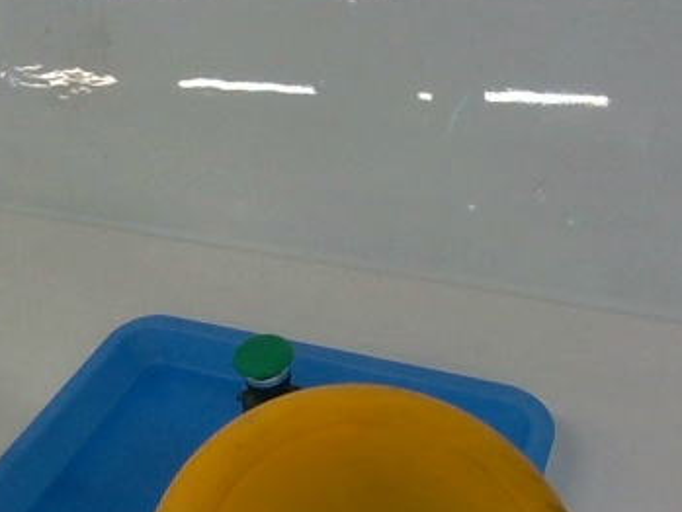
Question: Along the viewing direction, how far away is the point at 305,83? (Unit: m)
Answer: 0.679 meters.

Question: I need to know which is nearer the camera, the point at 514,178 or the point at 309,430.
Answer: The point at 309,430.

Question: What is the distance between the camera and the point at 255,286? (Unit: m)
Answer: 0.670 meters.

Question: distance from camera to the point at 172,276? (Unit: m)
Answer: 0.695 meters.

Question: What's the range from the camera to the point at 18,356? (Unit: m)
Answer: 0.622 meters.

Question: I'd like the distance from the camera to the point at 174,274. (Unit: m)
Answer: 0.698 meters.

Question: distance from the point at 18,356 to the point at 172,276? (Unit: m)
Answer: 0.154 meters.

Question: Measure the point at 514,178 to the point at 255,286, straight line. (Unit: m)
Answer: 0.228 meters.

